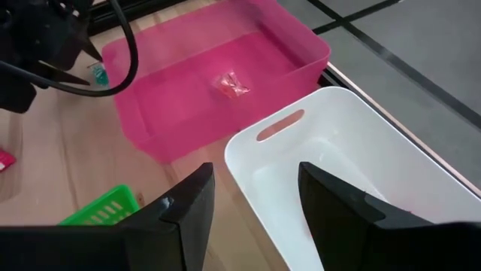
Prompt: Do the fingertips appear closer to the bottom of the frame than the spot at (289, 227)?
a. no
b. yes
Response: a.

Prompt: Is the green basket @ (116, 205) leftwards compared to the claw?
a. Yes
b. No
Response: a.

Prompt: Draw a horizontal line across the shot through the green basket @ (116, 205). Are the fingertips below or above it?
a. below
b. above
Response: b.

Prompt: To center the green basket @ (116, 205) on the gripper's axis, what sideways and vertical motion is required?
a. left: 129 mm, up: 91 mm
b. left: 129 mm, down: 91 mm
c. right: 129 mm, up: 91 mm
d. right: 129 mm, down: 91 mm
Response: b.

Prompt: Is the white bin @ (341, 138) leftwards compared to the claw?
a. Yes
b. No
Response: b.

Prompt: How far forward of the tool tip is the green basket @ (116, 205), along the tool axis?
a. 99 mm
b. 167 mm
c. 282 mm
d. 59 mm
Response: a.

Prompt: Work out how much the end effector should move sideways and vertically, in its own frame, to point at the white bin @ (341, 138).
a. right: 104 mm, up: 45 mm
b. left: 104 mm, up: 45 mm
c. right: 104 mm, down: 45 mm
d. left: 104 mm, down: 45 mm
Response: c.

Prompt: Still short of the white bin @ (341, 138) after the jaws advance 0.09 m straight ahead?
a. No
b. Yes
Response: b.

